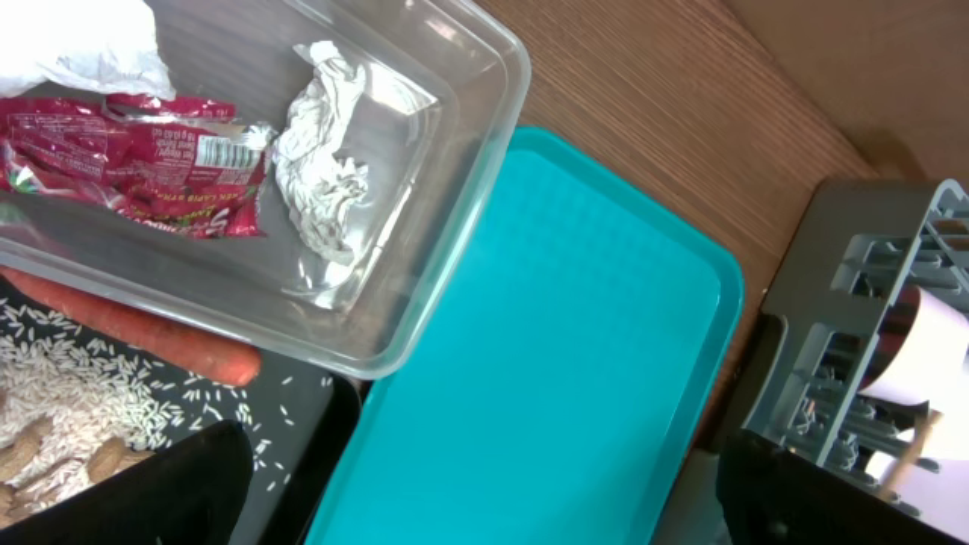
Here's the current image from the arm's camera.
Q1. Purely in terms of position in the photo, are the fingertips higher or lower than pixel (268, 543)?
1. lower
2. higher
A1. 2

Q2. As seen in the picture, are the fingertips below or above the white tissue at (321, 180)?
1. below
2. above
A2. 1

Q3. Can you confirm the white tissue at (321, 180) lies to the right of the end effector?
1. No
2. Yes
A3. 1

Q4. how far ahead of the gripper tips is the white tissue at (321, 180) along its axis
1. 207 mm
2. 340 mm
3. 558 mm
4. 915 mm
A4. 1

